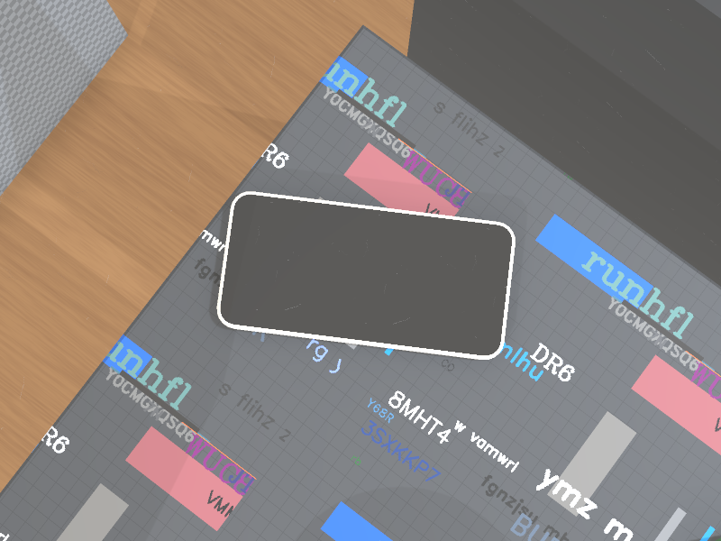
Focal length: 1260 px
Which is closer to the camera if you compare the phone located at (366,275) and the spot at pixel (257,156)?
the phone located at (366,275)
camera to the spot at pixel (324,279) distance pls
69.1 cm
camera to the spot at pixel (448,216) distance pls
69.6 cm
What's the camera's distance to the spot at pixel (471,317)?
68.9 cm
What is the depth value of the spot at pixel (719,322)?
69.7 cm
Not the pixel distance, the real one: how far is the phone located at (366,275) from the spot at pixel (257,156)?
78.1 cm
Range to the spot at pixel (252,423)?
69.1 cm
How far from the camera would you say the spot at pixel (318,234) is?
69.4 cm
